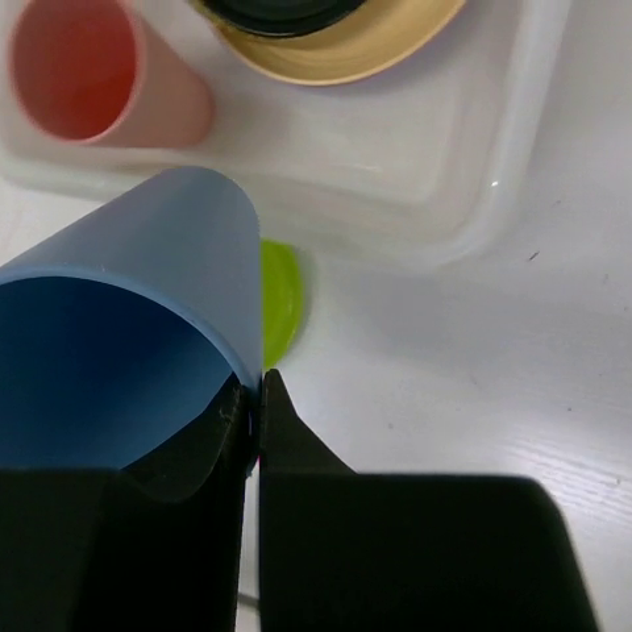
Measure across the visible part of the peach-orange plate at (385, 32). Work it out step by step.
Physical size ~ 12.6 cm
Opposite edges: (242, 60), (442, 28)
Size in pixels = sqrt((442 - 242)**2 + (60 - 28)**2) = 203 px
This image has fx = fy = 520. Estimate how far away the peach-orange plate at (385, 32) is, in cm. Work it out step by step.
Depth = focal length * physical size / size in pixels = 520 * 12.6 / 203 = 32.3 cm
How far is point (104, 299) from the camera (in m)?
0.200
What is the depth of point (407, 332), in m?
0.380
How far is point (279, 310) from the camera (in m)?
0.394
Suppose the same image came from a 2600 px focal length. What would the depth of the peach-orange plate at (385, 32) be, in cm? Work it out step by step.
Depth = focal length * physical size / size in pixels = 2600 * 12.6 / 203 = 161.4 cm
